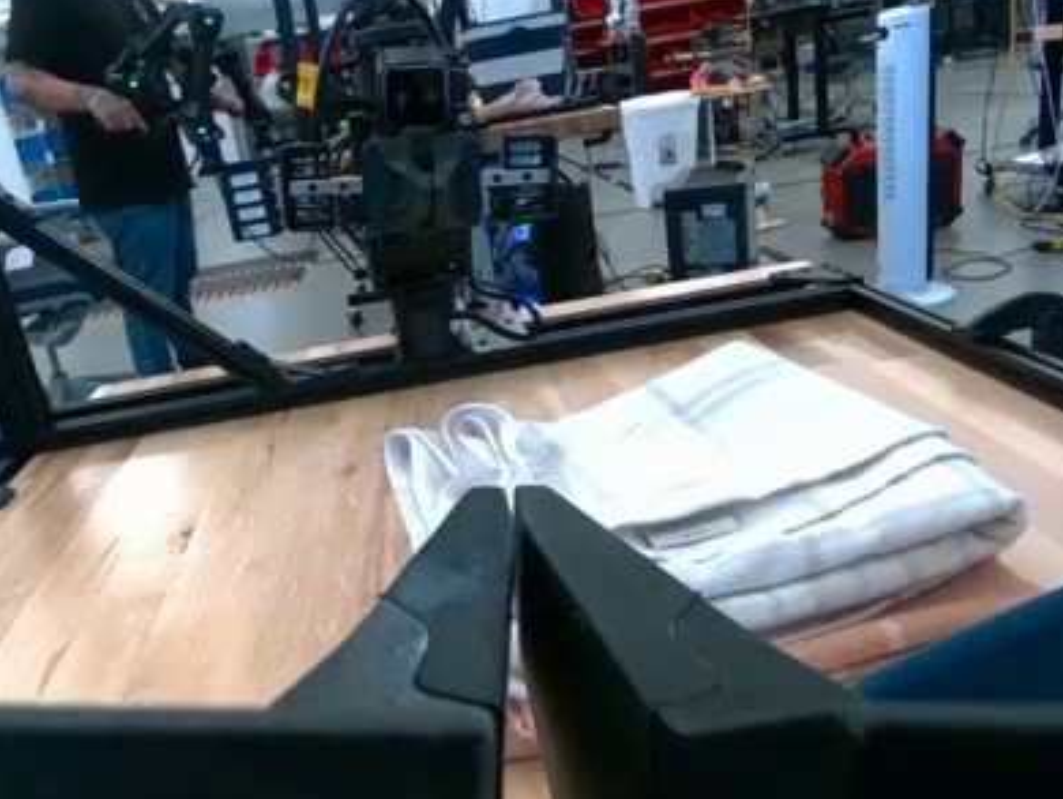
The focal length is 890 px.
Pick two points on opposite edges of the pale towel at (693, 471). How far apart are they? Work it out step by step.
True size: about 27.6 cm
Edge pixels: (451, 413), (1004, 547)
Size in pixels = sqrt((1004 - 451)^2 + (547 - 413)^2) = 569 px
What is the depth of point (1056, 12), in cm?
332.2
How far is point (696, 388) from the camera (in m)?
0.497
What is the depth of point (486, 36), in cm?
246.5
